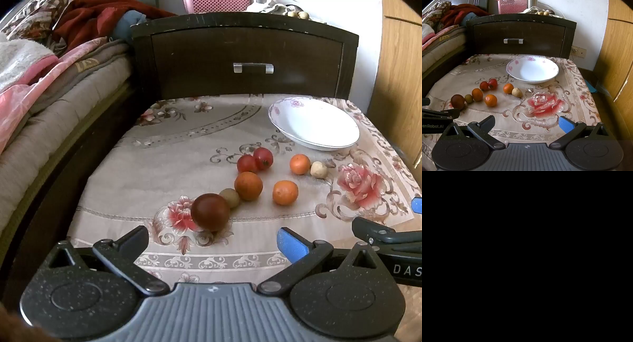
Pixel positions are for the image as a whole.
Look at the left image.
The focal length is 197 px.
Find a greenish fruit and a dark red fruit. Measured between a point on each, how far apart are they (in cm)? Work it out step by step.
Greenish fruit: pixel (230, 197), depth ≈ 21.5 cm
Dark red fruit: pixel (210, 211), depth ≈ 18.8 cm
Difference in the image plane ≈ 2.5 cm
Depth difference = 21.5 - 18.8 = 2.7 cm
Distance = √(difference in the image plane² + depth difference²) = √(2.5² + 2.7²) = 3.7 cm
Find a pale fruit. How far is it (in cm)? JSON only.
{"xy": [318, 169], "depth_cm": 23.1}
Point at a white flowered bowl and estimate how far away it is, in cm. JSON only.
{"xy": [340, 137], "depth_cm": 28.9}
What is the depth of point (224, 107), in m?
0.393
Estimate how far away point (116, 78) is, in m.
0.328
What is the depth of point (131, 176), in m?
0.264
